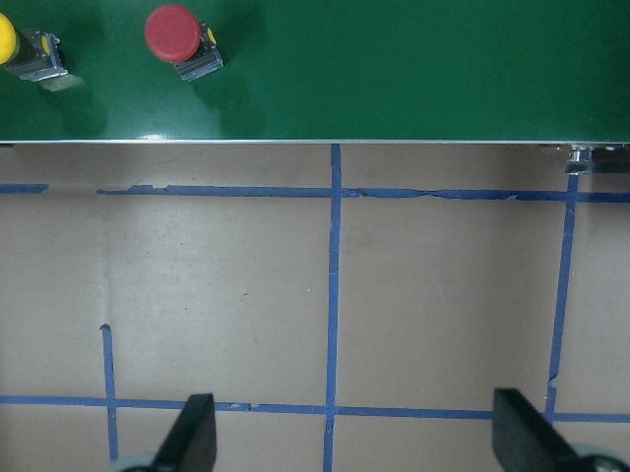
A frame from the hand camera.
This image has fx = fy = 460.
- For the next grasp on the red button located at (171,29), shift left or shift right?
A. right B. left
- B
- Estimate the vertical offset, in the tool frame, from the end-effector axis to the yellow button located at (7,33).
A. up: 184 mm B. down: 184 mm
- A
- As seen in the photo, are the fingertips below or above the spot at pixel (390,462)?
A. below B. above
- B
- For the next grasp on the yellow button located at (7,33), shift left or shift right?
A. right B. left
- B
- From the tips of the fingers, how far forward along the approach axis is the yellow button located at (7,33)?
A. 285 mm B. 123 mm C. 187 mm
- C
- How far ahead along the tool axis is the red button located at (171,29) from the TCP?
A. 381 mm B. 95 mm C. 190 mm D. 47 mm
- C
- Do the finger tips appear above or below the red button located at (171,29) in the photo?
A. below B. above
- A
